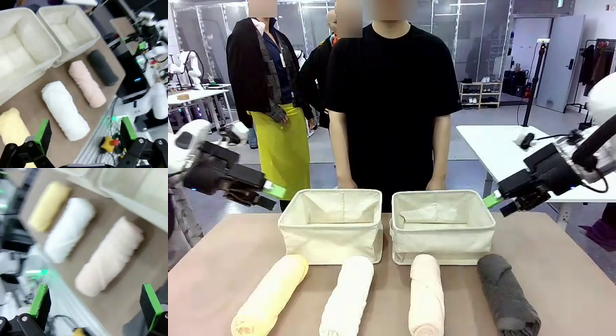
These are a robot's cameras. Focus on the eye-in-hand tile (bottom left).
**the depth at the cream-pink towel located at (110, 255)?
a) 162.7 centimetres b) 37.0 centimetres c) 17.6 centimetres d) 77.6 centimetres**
b

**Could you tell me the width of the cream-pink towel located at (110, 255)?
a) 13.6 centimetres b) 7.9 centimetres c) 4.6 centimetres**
b

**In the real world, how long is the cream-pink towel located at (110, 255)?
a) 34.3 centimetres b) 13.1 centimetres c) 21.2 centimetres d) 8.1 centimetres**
c

